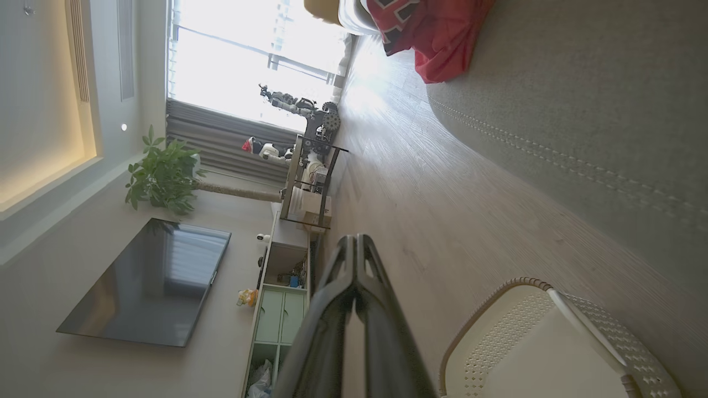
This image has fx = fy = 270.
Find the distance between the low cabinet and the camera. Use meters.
1.85 m
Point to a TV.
<150, 282>
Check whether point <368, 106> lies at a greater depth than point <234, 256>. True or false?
False
